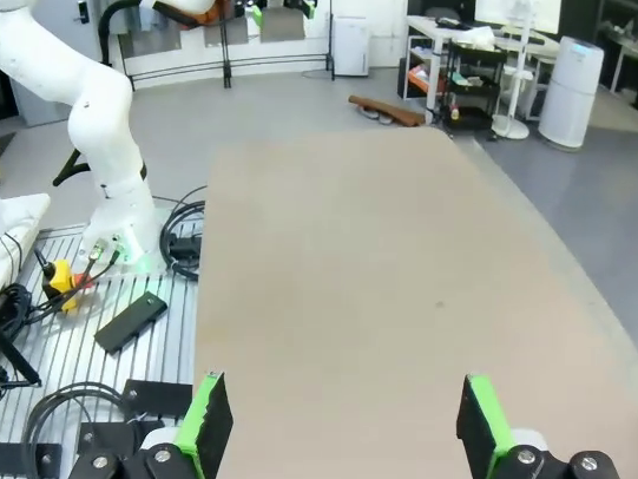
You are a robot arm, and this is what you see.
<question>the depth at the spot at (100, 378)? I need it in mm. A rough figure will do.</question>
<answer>674 mm</answer>
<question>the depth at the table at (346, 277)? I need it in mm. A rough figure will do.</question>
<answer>655 mm</answer>
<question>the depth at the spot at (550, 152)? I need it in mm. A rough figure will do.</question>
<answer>2897 mm</answer>
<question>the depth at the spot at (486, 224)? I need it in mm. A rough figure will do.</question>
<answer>756 mm</answer>
